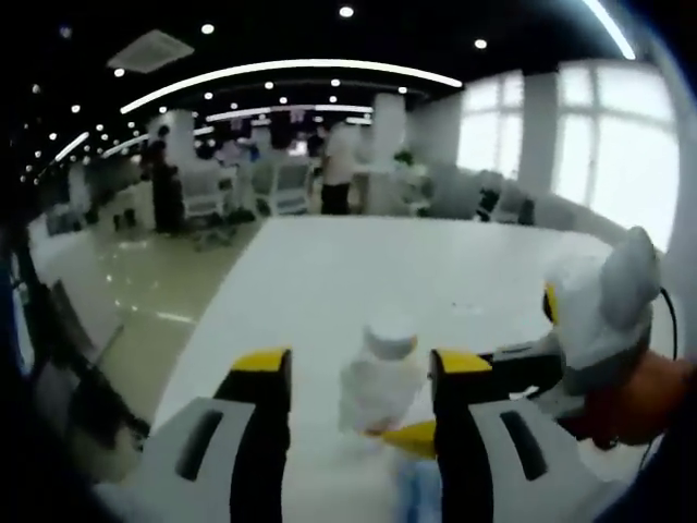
How far into the scene is the spot at pixel (x=430, y=135), counting from the camera?
[A] 472 centimetres
[B] 107 centimetres
[C] 175 centimetres
[D] 288 centimetres
-> A
How far into the scene is the spot at pixel (x=516, y=317), counting from the camera?
[A] 53 centimetres
[B] 38 centimetres
-> B
How far into the scene is the white table at (x=327, y=272), counting from the camera?
[A] 88 centimetres
[B] 30 centimetres
[C] 51 centimetres
-> C
How far into the scene is the spot at pixel (x=339, y=107), counting from the camera?
[A] 702 centimetres
[B] 1101 centimetres
[C] 286 centimetres
[D] 448 centimetres
-> D
How far into the scene is the spot at pixel (x=364, y=428), counting from the camera?
[A] 14 centimetres
[B] 9 centimetres
-> A
How far into the scene is the spot at pixel (x=333, y=68), counting from the camera?
[A] 354 centimetres
[B] 665 centimetres
[C] 2338 centimetres
[D] 1247 centimetres
-> A
Range to the spot at pixel (x=517, y=218)?
[A] 195 centimetres
[B] 107 centimetres
[C] 355 centimetres
-> A
